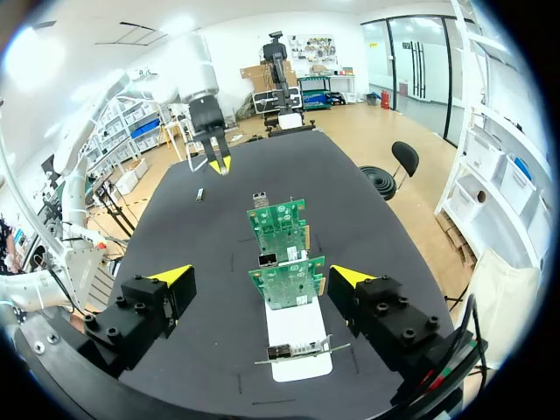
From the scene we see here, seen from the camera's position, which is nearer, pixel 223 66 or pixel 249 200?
pixel 249 200

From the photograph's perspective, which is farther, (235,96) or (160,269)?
(235,96)

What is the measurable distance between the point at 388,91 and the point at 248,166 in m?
4.353

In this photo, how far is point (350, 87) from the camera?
3.210m

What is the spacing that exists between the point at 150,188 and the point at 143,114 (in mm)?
1725

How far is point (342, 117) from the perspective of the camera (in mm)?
2778

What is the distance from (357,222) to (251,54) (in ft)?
11.595

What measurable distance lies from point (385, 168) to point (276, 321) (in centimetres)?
186.4

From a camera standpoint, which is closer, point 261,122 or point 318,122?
point 318,122

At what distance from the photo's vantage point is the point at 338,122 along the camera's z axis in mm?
2629

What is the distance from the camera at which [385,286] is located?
0.209ft

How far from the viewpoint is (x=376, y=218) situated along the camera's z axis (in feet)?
1.100

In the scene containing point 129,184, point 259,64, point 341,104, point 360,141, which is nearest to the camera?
point 360,141

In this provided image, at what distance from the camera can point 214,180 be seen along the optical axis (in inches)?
21.86

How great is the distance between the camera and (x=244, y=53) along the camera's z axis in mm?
2489

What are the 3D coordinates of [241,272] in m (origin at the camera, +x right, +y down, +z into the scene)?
(-0.047, 0.121, 0.309)

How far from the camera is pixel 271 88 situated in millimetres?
2700

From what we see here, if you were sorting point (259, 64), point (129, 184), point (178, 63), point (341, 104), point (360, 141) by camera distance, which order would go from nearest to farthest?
point (178, 63), point (360, 141), point (129, 184), point (259, 64), point (341, 104)

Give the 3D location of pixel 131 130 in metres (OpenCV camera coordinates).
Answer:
(-3.270, -1.757, 3.270)

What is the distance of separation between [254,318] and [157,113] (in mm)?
4073

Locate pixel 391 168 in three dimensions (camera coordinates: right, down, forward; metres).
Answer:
(1.255, -0.364, 1.559)

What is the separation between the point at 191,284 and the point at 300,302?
16.7 centimetres

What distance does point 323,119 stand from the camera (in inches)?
110.48
